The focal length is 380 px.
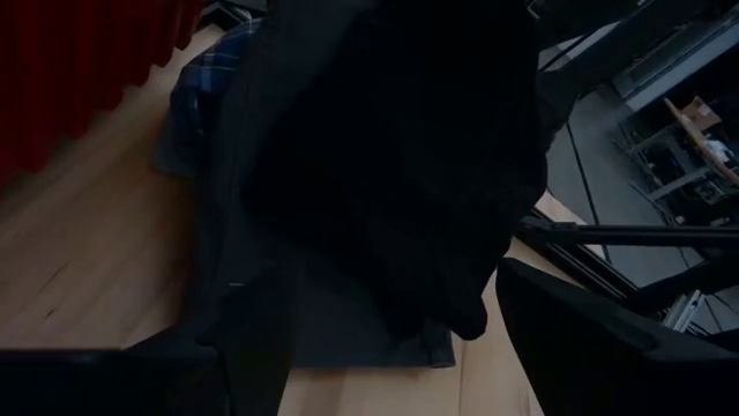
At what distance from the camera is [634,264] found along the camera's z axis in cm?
313.4

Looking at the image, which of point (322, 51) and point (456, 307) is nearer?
point (322, 51)

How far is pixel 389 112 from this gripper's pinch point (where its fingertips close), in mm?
134

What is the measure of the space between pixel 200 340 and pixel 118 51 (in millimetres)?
231

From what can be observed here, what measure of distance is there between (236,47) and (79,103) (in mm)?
100

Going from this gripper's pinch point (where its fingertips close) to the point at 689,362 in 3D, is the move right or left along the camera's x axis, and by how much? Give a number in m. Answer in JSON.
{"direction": "right", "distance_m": 0.034}

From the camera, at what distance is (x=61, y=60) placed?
175 mm

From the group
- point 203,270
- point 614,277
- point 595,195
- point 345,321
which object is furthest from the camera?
point 595,195

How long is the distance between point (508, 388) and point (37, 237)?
400mm

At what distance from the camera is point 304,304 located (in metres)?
0.24

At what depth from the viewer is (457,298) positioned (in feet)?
0.92

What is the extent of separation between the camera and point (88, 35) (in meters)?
0.18

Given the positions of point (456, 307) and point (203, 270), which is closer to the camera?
point (203, 270)

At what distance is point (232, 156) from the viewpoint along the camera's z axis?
0.22 metres

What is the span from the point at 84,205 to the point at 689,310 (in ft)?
2.35

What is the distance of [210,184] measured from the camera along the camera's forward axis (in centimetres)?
22.0

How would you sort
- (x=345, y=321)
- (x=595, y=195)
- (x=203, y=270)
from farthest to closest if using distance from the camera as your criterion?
1. (x=595, y=195)
2. (x=345, y=321)
3. (x=203, y=270)

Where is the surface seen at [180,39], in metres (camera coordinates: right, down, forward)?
(-0.157, -0.141, 0.304)

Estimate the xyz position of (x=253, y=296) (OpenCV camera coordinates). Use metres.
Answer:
(-0.025, 0.018, 0.077)

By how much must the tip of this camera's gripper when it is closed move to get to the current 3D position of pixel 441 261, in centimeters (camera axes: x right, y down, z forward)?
(3.9, 1.7, 15.7)

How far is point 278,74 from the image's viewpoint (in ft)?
0.72

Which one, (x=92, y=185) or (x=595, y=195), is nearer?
(x=92, y=185)

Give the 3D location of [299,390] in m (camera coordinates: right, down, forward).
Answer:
(-0.050, 0.124, 0.258)

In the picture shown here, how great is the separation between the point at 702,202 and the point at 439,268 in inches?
210.55

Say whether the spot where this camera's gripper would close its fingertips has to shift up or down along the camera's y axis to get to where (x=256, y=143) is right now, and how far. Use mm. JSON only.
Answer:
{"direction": "up", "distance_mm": 58}

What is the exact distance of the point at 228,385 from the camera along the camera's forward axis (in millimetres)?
60

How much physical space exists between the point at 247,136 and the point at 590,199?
150.65 inches
